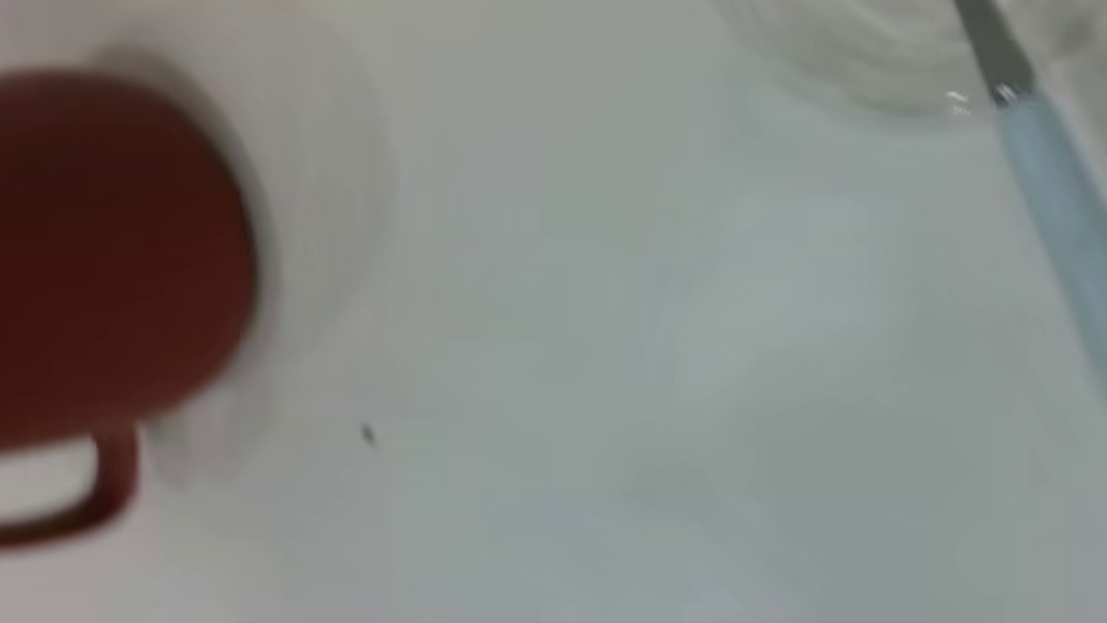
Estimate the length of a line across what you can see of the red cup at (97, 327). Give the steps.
True span ≈ 12.3 cm
Edges: (97, 76), (97, 525)
Apparent span = 525 - 76 = 449 px
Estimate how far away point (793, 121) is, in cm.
27.5
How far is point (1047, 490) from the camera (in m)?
0.276
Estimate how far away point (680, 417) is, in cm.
31.7
